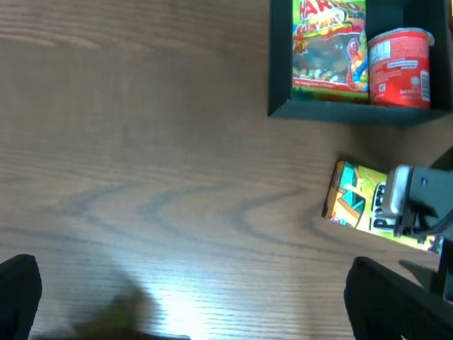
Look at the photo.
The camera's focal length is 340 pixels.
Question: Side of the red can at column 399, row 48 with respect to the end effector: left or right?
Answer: right

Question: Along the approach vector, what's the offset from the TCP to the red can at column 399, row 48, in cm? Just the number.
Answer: 34.6

